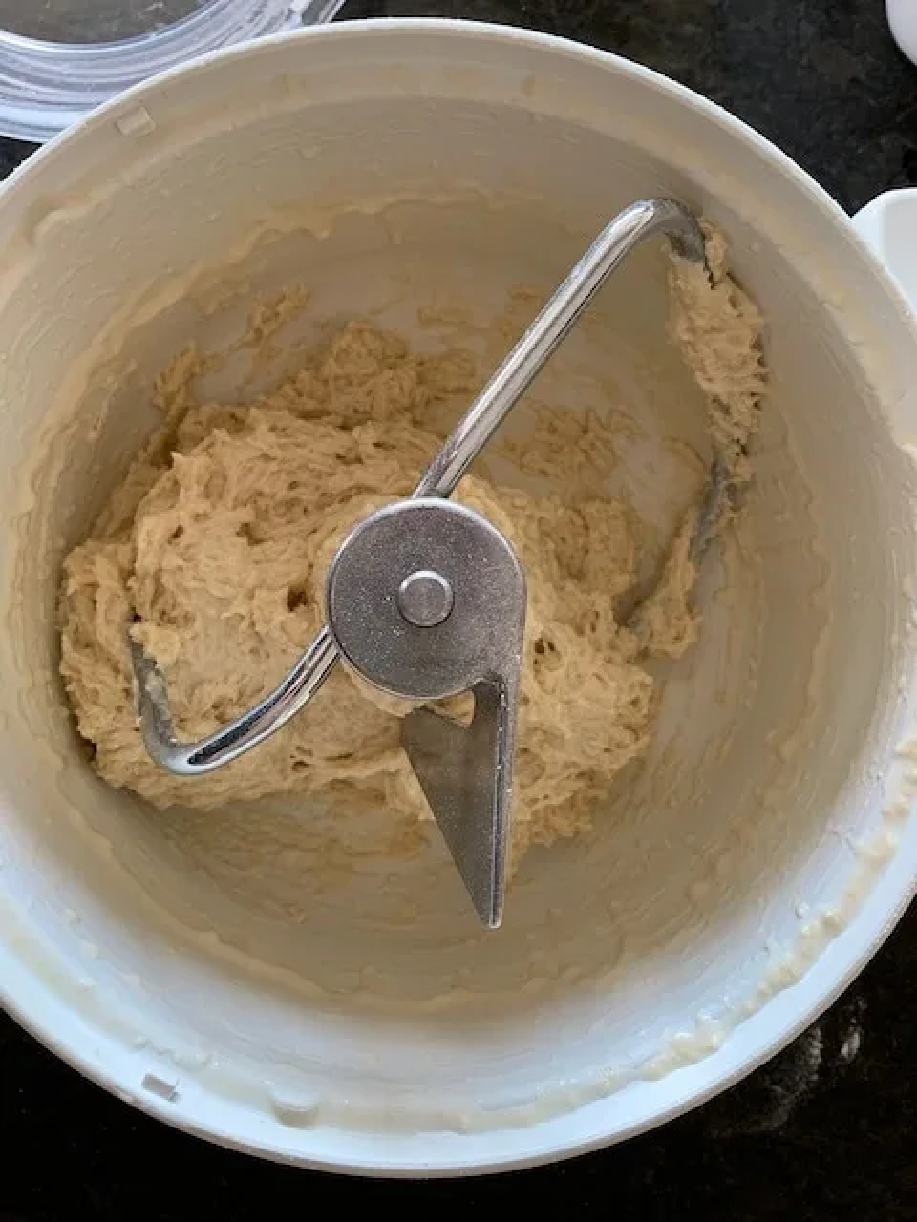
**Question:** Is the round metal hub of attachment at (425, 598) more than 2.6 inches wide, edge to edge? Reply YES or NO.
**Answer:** NO

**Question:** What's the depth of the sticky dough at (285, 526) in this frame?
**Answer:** 19.1 inches

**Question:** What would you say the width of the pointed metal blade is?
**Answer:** 0.7 inches

